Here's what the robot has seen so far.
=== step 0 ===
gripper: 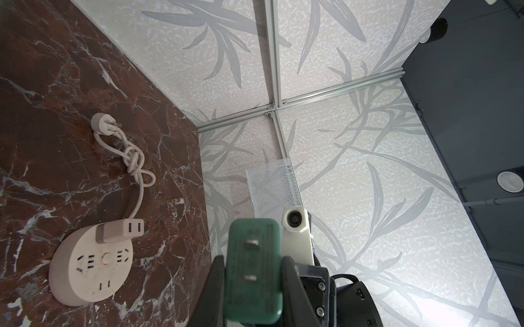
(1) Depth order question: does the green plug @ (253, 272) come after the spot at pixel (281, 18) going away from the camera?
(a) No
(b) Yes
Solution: a
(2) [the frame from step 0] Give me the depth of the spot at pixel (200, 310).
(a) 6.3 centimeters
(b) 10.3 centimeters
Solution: a
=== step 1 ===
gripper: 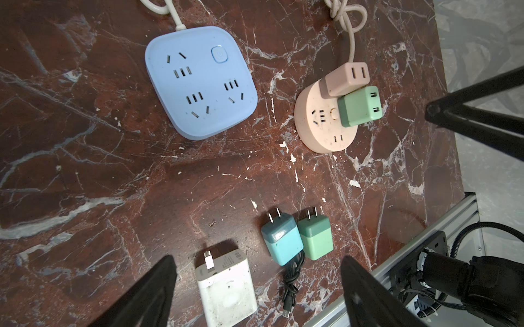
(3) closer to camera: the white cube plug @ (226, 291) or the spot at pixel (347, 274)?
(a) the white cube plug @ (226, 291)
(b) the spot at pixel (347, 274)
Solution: b
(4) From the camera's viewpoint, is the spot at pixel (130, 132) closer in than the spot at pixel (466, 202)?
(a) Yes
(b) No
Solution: a
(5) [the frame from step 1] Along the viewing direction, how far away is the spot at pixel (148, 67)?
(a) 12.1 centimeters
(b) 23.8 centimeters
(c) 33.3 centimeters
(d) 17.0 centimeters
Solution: d
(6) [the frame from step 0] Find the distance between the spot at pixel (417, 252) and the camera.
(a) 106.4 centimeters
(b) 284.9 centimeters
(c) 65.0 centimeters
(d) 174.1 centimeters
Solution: c
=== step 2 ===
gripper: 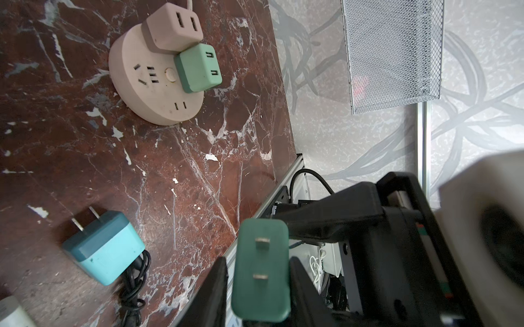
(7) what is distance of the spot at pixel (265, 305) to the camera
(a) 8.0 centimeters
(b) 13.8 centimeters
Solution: a
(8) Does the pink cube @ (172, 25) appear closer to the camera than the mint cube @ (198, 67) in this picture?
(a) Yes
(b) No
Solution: a
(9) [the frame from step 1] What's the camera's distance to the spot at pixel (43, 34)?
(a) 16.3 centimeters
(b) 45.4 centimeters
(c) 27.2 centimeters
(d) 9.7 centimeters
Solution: a
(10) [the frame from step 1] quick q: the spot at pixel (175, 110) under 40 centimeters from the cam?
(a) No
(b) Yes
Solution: b
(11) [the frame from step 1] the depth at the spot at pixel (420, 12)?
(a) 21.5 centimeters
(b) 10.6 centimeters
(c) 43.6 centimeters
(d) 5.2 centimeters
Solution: c
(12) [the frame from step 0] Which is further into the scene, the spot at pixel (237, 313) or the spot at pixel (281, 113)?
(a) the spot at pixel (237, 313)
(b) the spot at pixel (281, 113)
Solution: b
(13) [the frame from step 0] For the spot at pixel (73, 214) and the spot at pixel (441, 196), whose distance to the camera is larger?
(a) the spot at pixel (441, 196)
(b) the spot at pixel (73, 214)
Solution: a
